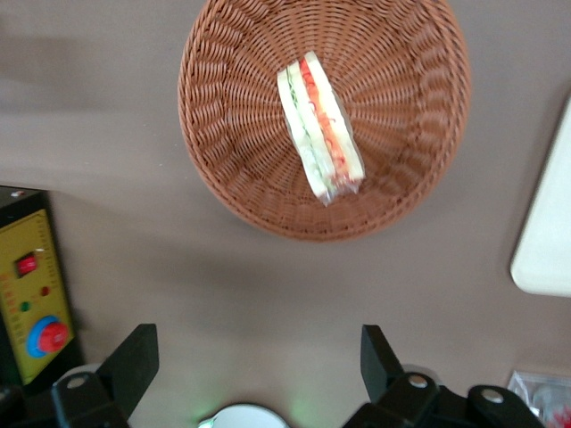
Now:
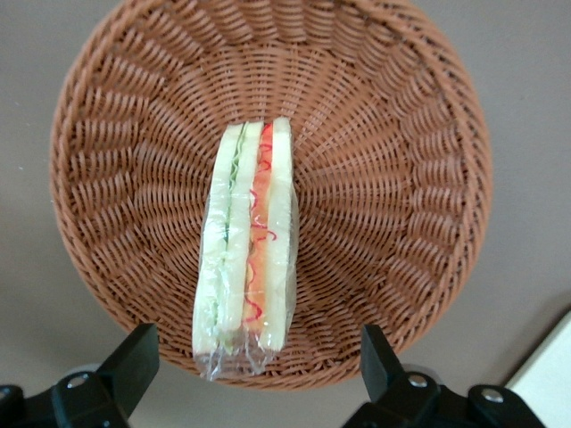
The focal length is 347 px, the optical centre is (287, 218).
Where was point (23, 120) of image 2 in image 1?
[151, 133]
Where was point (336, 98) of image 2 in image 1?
[338, 23]
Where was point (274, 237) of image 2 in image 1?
[334, 120]
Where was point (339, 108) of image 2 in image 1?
[342, 29]
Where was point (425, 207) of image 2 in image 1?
[426, 68]
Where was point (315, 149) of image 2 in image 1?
[337, 63]
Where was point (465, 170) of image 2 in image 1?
[439, 28]
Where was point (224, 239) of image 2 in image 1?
[306, 134]
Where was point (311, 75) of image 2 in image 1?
[316, 16]
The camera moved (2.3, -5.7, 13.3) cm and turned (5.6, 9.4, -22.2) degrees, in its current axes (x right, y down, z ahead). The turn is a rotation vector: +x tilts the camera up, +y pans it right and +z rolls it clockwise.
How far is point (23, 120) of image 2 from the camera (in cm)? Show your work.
Match in image 1: (151, 133)
Lens distortion: small
Corrected for the turn = (151, 133) rotated by (-5.6, -9.4, 22.2) degrees = (126, 105)
Shift in x = 126 - 23 = 103 px
Pixels from centre = 126 - 287 = -161 px
Depth = (focal length * move right - pixels from centre * move ahead) / shift = (347 * 2.3 - (-161) * 13.3) / 103 = (798.1 - (-2141.3)) / 103 = 2939.4 / 103 = 28.5 cm
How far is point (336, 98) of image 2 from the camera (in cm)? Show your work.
Match in image 1: (338, 23)
Lens distortion: small
Corrected for the turn = (338, 23) rotated by (-5.6, -9.4, 22.2) degrees = (340, 89)
Shift in y = 89 - 98 = -9 px, too small to triangulate
Depth ~ 24.9 cm
